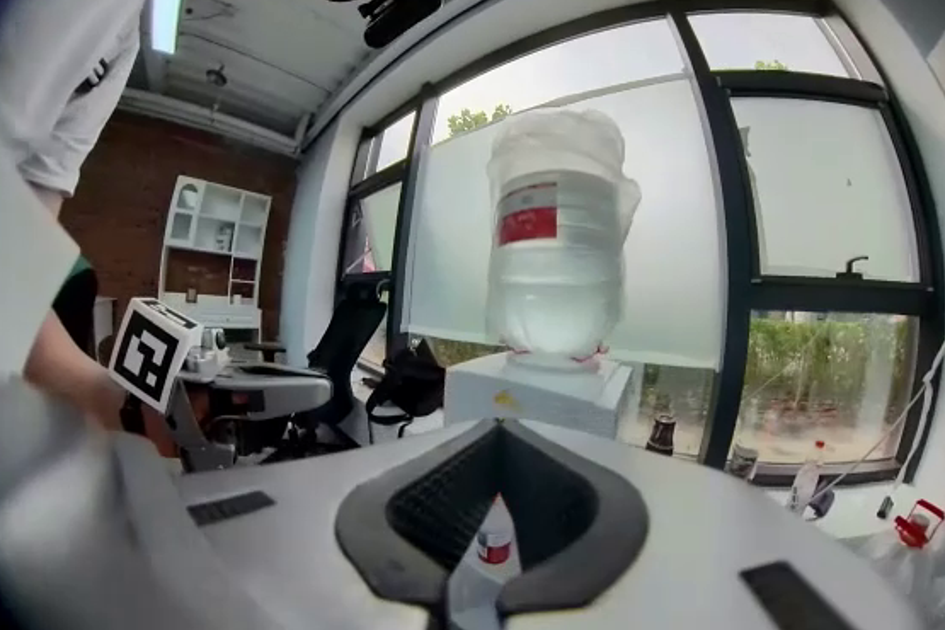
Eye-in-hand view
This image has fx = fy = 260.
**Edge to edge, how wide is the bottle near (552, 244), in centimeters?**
My estimate is 22.9cm.

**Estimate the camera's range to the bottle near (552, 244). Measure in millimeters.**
The depth is 389mm.

